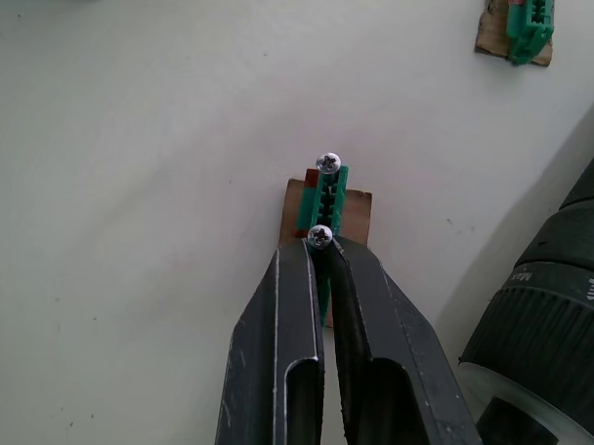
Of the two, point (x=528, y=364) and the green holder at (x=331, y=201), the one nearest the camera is point (x=528, y=364).
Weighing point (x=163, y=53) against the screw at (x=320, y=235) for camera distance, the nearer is the screw at (x=320, y=235).
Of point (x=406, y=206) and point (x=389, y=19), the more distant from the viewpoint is point (x=389, y=19).
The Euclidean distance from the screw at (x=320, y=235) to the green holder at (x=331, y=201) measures 0.7 inches.
